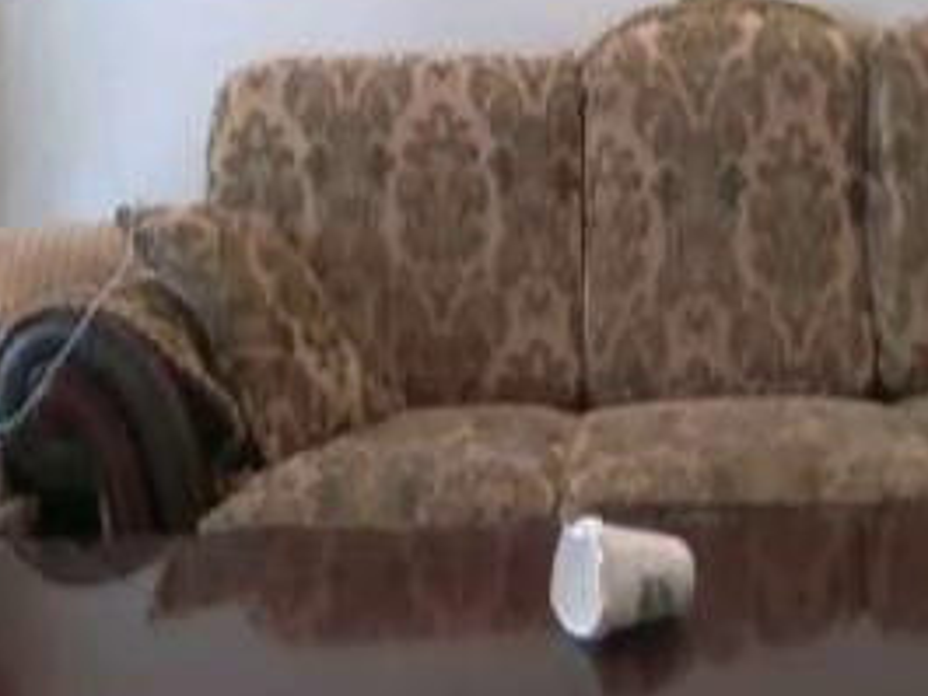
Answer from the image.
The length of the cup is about 108 millimeters.
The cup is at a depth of 851 millimeters.
